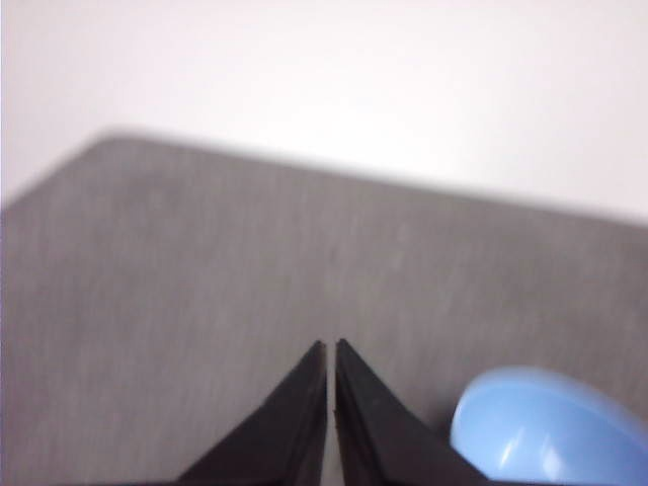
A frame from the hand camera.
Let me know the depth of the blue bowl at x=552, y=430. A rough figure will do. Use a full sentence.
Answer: The blue bowl at x=552, y=430 appears at a camera distance of 12 in.
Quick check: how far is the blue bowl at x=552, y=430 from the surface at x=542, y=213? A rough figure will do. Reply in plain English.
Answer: Straight-line distance, the blue bowl at x=552, y=430 to the surface at x=542, y=213: 20 in.
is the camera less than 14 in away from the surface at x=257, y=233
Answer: no
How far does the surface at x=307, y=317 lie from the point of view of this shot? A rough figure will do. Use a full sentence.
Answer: The surface at x=307, y=317 sits 16 in from the camera.
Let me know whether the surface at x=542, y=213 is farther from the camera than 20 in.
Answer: yes
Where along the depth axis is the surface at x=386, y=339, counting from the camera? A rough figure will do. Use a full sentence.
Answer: By my estimate, the surface at x=386, y=339 is 16 in from the camera.
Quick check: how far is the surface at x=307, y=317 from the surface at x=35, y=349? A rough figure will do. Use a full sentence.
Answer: The surface at x=307, y=317 and the surface at x=35, y=349 sit about 8 in from each other.
